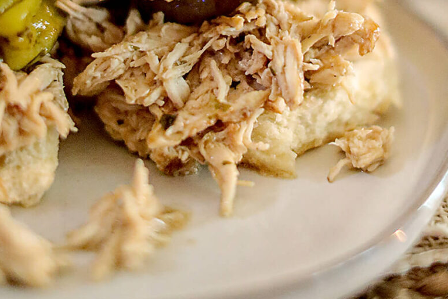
What is the distance between the camera and the pepperoncini pepper slice at (29, 15), in inches? A rough figure will do. Approximately 9 inches
Looking at this photo, what's the depth of the chicken shred on plate at (126, 226), in inches? A rough figure will do. Approximately 7 inches
